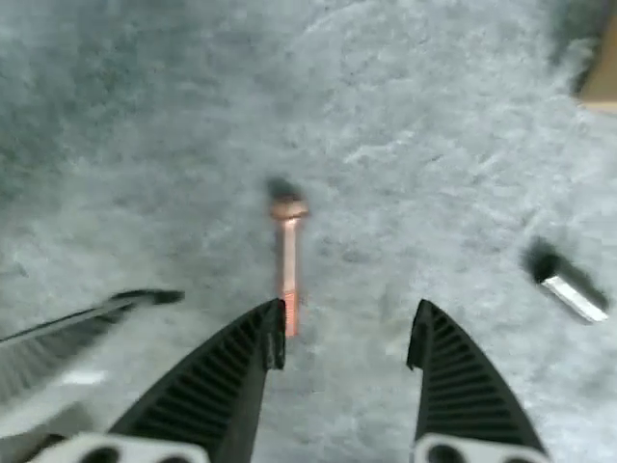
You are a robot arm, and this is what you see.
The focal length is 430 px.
Can you tell how far the short silver sleeve at pixel (x=570, y=286) is from the camera?
20.3cm
Taking depth into account, what's the distance between the point at (x=71, y=76) and the copper-coloured bolt at pixel (x=289, y=261)?
13.9cm
quick q: the point at (x=268, y=236) under 40cm from the cam? (yes/no)
yes
Tell me how far into the scene the copper-coloured bolt at pixel (x=289, y=261) sits, measured from the camera.
22.4cm
I want to know how far the point at (x=386, y=288) is from the short silver sleeve at pixel (x=570, y=286).
8.5cm
Say the depth of the point at (x=303, y=111).
20.7cm
